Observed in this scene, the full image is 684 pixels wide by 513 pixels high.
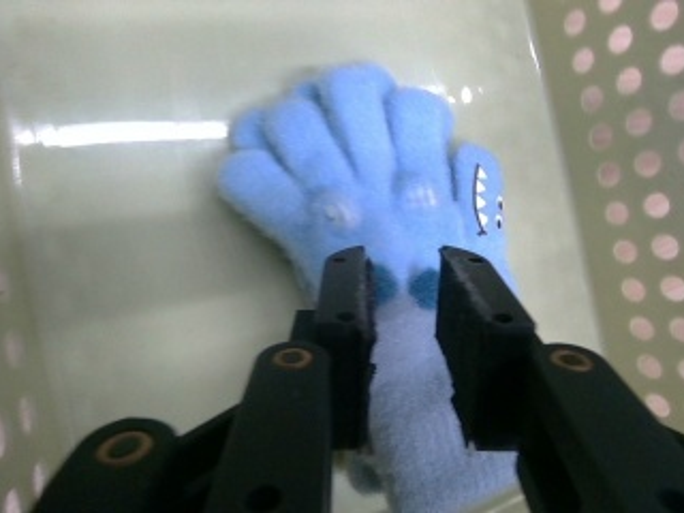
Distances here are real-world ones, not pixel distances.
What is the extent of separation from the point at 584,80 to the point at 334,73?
100 mm

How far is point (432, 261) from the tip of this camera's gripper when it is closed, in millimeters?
24

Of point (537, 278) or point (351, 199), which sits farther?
point (537, 278)

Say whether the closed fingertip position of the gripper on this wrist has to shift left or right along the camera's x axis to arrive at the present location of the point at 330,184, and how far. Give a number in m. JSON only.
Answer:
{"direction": "left", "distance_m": 0.019}

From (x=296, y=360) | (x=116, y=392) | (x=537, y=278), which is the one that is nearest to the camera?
(x=296, y=360)

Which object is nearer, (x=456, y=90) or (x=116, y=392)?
(x=116, y=392)

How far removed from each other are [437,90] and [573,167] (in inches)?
2.56

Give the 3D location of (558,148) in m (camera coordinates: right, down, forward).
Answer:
(0.090, -0.045, 0.188)

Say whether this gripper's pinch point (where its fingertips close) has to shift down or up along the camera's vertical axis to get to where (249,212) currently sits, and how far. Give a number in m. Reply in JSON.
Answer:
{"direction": "up", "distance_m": 0.019}

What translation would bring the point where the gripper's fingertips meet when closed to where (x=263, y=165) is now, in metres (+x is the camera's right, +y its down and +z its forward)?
(-0.038, -0.033, 0.022)

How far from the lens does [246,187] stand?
0.434 ft

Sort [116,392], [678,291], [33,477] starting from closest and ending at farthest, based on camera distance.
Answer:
[33,477] < [116,392] < [678,291]

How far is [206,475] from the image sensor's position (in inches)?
2.45

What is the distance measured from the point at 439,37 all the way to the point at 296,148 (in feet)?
0.273

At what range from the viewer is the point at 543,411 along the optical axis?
0.064m

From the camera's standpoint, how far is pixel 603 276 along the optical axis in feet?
0.591

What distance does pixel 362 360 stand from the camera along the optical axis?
0.251 feet

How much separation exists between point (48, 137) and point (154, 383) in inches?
2.93

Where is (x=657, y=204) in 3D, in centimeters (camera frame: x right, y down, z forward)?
(11.0, -1.8, 15.6)

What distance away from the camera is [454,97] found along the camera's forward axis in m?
0.176

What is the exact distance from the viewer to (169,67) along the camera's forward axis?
0.466 ft

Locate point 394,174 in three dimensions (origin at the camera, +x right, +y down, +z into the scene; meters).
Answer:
(0.016, -0.025, 0.142)

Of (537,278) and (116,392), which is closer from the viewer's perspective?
(116,392)

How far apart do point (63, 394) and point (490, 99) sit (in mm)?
176

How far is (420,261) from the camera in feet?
0.426

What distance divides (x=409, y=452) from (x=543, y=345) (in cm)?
3.7

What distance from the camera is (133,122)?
0.137 m
